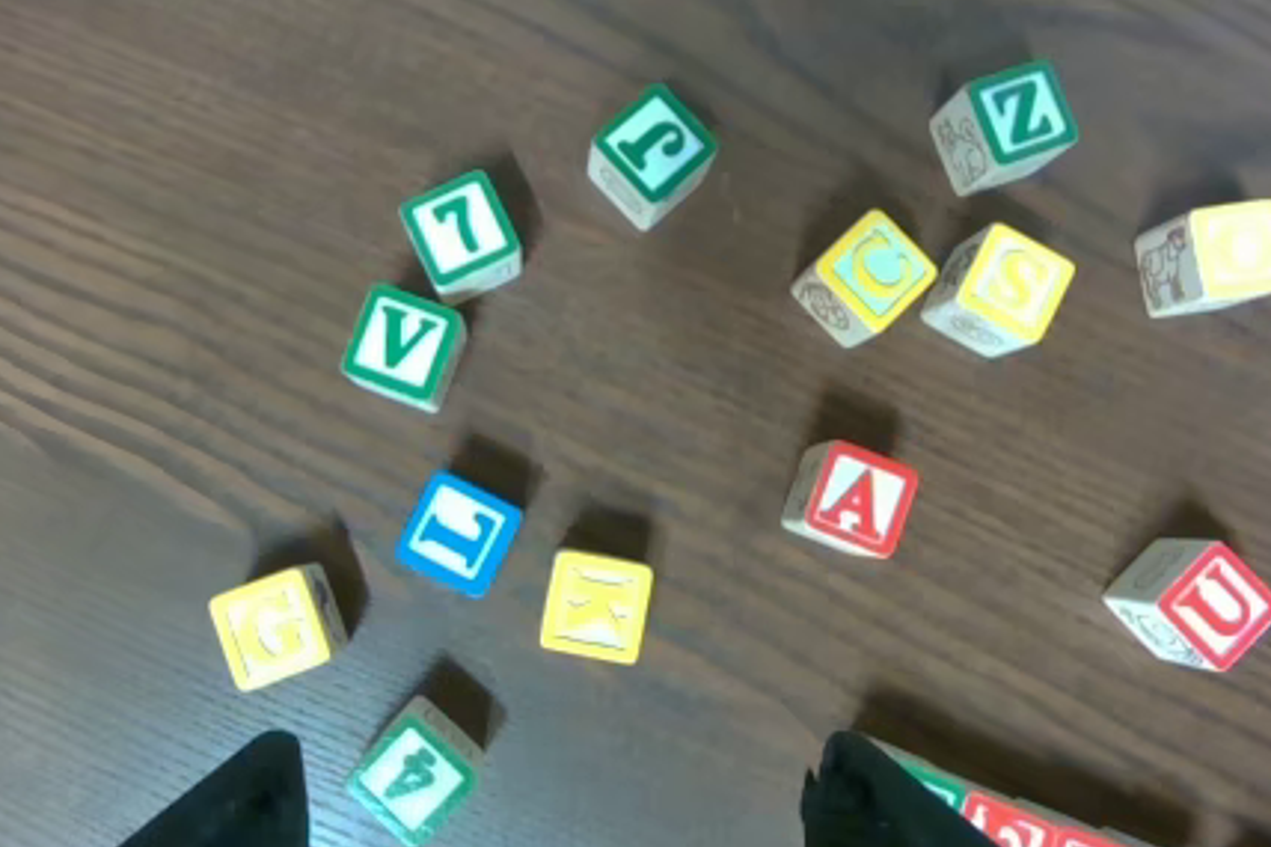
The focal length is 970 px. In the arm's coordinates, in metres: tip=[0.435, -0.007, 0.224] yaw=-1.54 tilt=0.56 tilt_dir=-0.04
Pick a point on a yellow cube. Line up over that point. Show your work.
Yellow cube: at (598, 583)
Going straight down, the gripper lands at: (518, 615)
Gap right in the image: about 0.023 m
Gap up in the image: about 0.012 m
Image right, in the arm's axes = (cos(yaw), sin(yaw)) = (cos(-1.54), sin(-1.54)) = (0.031, -1.000)
Image up, in the arm's axes = (-sin(yaw), cos(yaw)) = (1.000, 0.031)
Move = gap right * image right + gap up * image up = 0.023 * (0.031, -1.000) + 0.012 * (1.000, 0.031) = (0.013, -0.023) m
Target = tip + move = (0.435, -0.007) + (0.013, -0.023) = (0.448, -0.030) m
Length of the move = sqrt(0.013^2 + (-0.023)^2) = 0.026 m
Lined up already (within 0.02 m)? 0.026 >= 0.02, so no
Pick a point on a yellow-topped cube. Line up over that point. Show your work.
Yellow-topped cube: at (862, 283)
Going straight down, the gripper lands at: (518, 615)
Gap right in the image: about 0.106 m
Gap up in the image: about 0.106 m
Image right, in the arm's axes = (cos(yaw), sin(yaw)) = (cos(-1.54), sin(-1.54)) = (0.031, -1.000)
Image up, in the arm's axes = (-sin(yaw), cos(yaw)) = (1.000, 0.031)
Move = gap right * image right + gap up * image up = 0.106 * (0.031, -1.000) + 0.106 * (1.000, 0.031) = (0.109, -0.103) m
Target = tip + move = (0.435, -0.007) + (0.109, -0.103) = (0.544, -0.110) m
Length of the move = sqrt(0.109^2 + (-0.103)^2) = 0.150 m
Lined up already (within 0.02 m)? 0.150 >= 0.02, so no
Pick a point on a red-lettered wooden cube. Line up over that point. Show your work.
Red-lettered wooden cube: at (850, 494)
Going straight down, the gripper lands at: (518, 615)
Gap right in the image: about 0.101 m
Gap up in the image: about 0.040 m
Image right, in the arm's axes = (cos(yaw), sin(yaw)) = (cos(-1.54), sin(-1.54)) = (0.031, -1.000)
Image up, in the arm's axes = (-sin(yaw), cos(yaw)) = (1.000, 0.031)
Move = gap right * image right + gap up * image up = 0.101 * (0.031, -1.000) + 0.040 * (1.000, 0.031) = (0.043, -0.100) m
Target = tip + move = (0.435, -0.007) + (0.043, -0.100) = (0.478, -0.107) m
Length of the move = sqrt(0.043^2 + (-0.100)^2) = 0.109 m
Lined up already (within 0.02 m)? 0.109 >= 0.02, so no
